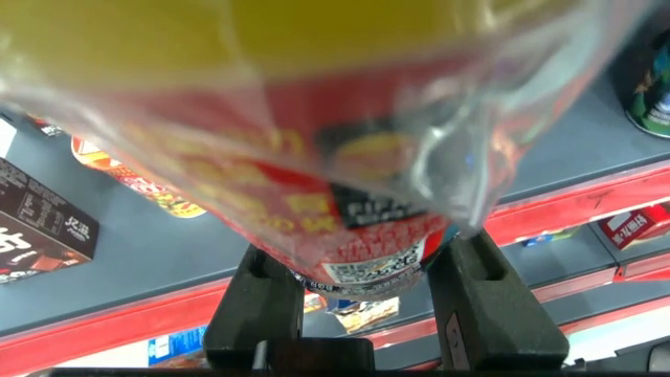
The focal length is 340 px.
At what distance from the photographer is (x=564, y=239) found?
0.66 meters

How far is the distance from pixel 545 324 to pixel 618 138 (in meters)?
0.34

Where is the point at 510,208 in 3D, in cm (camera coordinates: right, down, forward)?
(15.4, 1.4, 29.9)

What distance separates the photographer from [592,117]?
0.33m

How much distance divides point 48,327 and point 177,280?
0.375ft

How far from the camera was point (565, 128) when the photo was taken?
32.3 centimetres

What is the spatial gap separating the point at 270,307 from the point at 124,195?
352 mm

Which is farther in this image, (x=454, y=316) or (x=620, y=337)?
(x=620, y=337)

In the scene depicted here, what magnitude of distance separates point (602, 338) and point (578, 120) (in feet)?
3.05

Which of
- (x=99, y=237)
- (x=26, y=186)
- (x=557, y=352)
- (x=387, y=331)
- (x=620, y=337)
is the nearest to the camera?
(x=557, y=352)

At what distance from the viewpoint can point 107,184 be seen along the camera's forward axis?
0.37 metres

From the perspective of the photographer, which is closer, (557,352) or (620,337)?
(557,352)

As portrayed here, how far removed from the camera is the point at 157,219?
0.34 m

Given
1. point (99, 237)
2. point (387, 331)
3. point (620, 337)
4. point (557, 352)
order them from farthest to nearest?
point (620, 337) → point (387, 331) → point (99, 237) → point (557, 352)

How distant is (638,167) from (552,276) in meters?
0.40

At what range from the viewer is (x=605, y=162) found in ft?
1.00

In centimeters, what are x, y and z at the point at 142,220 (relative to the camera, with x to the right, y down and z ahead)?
(-19.2, 2.8, 34.1)

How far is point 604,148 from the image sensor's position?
12.29 inches

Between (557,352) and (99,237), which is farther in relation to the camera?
(99,237)

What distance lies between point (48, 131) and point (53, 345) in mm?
256

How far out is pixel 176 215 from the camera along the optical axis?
330mm

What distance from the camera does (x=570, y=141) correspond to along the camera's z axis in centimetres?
31.6

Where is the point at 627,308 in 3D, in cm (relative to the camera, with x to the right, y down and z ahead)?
(81.4, 32.1, 94.1)
